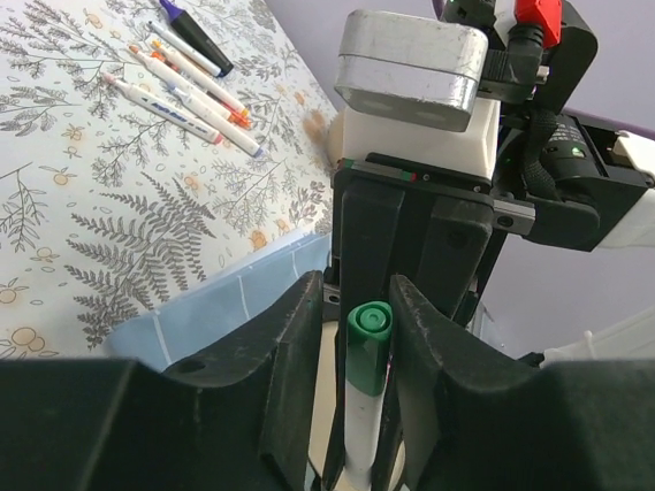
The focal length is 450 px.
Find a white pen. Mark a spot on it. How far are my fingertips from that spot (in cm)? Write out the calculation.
Where the fingertips would meet: pixel (355, 281), depth: about 14.9 cm
White pen: pixel (131, 91), depth: about 37.2 cm
Ahead = object depth - fingertip depth = 37.2 - 14.9 = 22.3 cm
Right of the fingertips: about -18.8 cm
Down from the fingertips: about -13.1 cm
Total distance = sqrt(ahead^2 + right^2 + down^2) = sqrt(22.3^2 + (-18.8)^2 + (-13.1)^2) = 32.0 cm
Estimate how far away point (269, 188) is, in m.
0.480
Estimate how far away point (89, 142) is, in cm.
32.7
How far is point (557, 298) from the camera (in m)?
0.789
